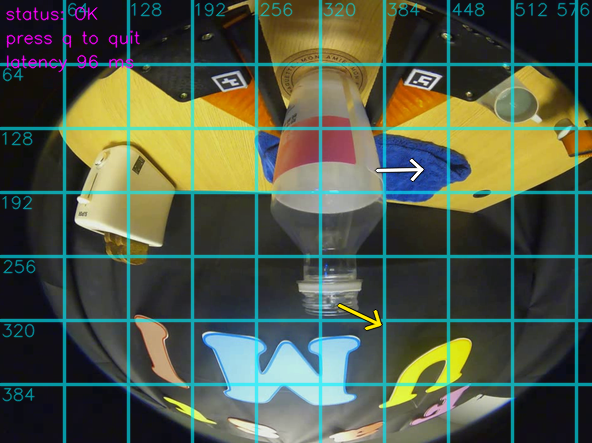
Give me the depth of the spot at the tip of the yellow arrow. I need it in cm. 35.1 cm
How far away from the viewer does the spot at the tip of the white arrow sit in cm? 24.5 cm
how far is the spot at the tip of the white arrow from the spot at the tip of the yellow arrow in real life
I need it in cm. 36.7 cm
